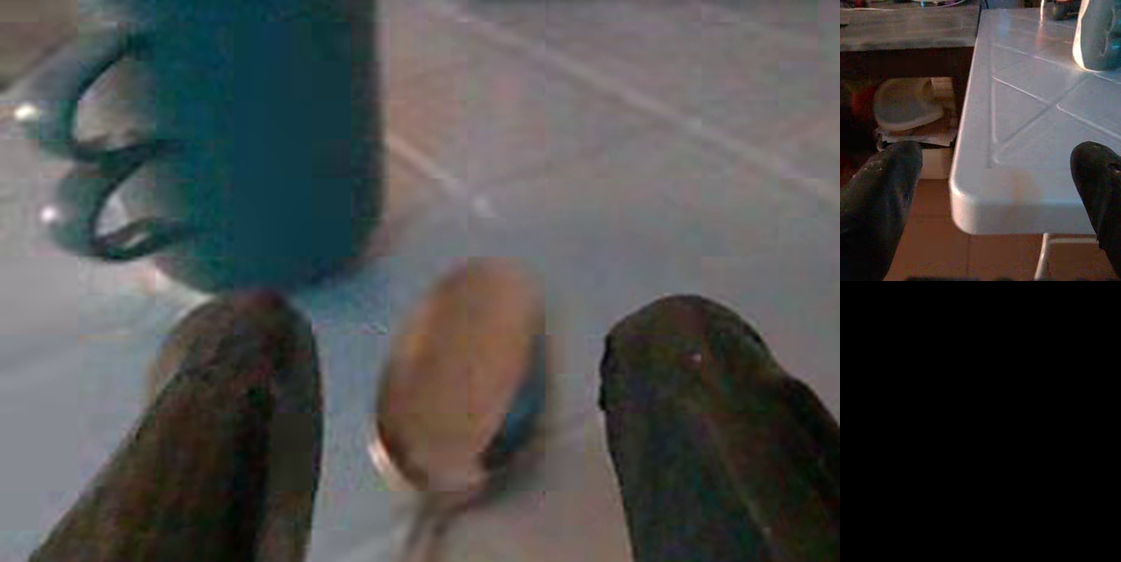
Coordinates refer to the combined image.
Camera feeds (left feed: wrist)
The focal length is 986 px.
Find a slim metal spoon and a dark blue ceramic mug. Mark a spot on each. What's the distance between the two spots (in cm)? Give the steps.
Slim metal spoon: at (439, 446), depth ≈ 20.1 cm
Dark blue ceramic mug: at (232, 104), depth ≈ 23.0 cm
Difference in the image plane ≈ 8.9 cm
Depth difference = 23.0 − 20.1 = 2.9 cm
Straight-line distance = √(difference in the image plane² + depth difference²) = √(8.9² + 2.9²) = 9.4 cm
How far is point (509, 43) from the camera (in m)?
0.474
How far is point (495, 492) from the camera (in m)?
0.207
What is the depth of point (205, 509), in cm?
6.5
